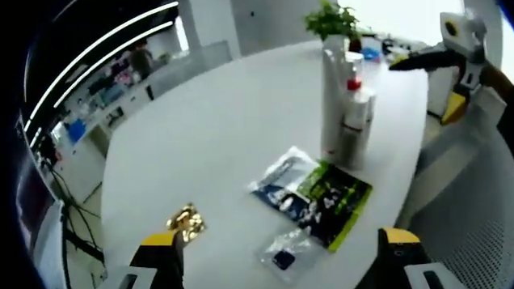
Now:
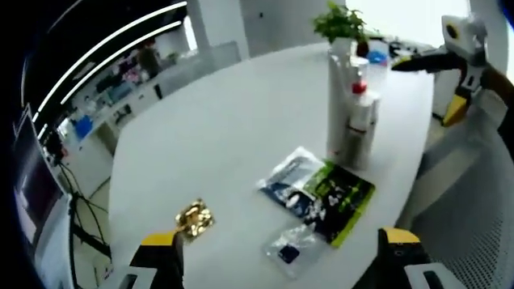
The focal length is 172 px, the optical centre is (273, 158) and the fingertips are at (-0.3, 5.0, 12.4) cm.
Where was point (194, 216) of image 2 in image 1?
[185, 221]
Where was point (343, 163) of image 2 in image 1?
[338, 163]
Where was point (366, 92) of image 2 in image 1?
[361, 89]
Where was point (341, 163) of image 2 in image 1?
[336, 163]
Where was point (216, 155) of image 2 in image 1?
[207, 157]
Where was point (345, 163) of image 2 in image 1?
[340, 163]
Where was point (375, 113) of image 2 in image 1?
[371, 111]
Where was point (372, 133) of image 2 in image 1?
[368, 131]
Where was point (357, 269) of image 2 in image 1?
[357, 273]
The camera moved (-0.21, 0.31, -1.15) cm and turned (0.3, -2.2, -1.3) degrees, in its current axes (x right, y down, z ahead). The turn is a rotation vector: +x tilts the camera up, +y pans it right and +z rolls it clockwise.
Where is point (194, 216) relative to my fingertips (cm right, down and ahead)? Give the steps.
In image 1: (185, 221)
Lens distortion: too large to triangulate
Depth by eye ≈ 25.2 cm
Right of the camera ≈ -13.1 cm
Down from the camera ≈ 9.6 cm
From the fingertips = (right, down, depth) - fingertips = (-13.1, 9.6, 25.2) - (-0.3, 5.0, 12.4) = (-12.8, 4.6, 12.8) cm
Between the fingers? no
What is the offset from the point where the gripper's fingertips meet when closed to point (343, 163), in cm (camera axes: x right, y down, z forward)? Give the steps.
In image 1: (338, 163)
Lens distortion: small
Without the rotation = (338, 163) rotated by (-0.3, 2.2, 1.3) degrees = (346, 166)
Disparity in x = 346 - 343 = 3 px, too small to triangulate
Depth by eye ≈ 26.9 cm
Right of the camera ≈ 11.5 cm
Down from the camera ≈ 0.8 cm
From the fingertips = (right, down, depth) - fingertips = (11.5, 0.8, 26.9) - (-0.3, 5.0, 12.4) = (11.8, -4.2, 14.5) cm
Between the fingers? no
